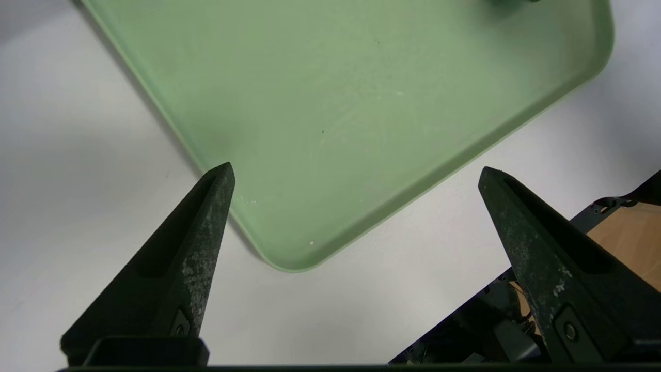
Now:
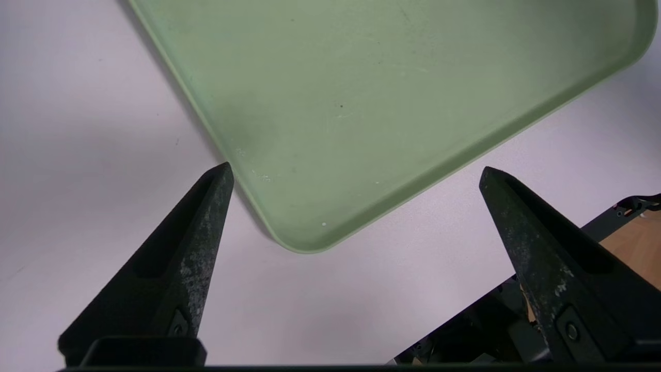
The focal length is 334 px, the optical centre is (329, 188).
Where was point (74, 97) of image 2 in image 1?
[63, 136]
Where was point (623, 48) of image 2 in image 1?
[587, 61]
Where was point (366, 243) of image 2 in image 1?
[353, 258]
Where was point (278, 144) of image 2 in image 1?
[263, 170]
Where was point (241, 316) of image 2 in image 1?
[235, 335]
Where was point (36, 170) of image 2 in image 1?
[29, 207]
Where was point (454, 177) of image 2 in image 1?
[434, 191]
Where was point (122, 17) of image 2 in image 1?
[108, 58]
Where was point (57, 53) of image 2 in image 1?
[46, 96]
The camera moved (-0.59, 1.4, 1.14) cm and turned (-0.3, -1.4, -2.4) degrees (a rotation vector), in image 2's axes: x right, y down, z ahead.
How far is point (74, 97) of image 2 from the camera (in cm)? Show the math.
In image 1: (63, 136)
Lens distortion: small
Corrected for the turn = (63, 136) rotated by (0.3, 1.4, 2.4) degrees = (78, 124)
Shift in y = 124 - 97 = 27 px
Pixels from centre = 124 - 188 = -64 px
Depth = (focal length * move down - pixels from centre * move ahead) / shift = (334 * 1.4 - (-64) * 1.14) / 27 = (467.6 - (-72.96)) / 27 = 540.56 / 27 = 20.0 cm
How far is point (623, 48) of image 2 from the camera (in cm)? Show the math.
In image 1: (587, 61)
Lens distortion: small
Corrected for the turn = (587, 61) rotated by (0.3, 1.4, 2.4) degrees = (606, 68)
Shift in y = 68 - 48 = 20 px
Pixels from centre = 68 - 188 = -120 px
Depth = (focal length * move down - pixels from centre * move ahead) / shift = (334 * 1.4 - (-120) * 1.14) / 20 = (467.6 - (-136.8)) / 20 = 604.4 / 20 = 30.2 cm
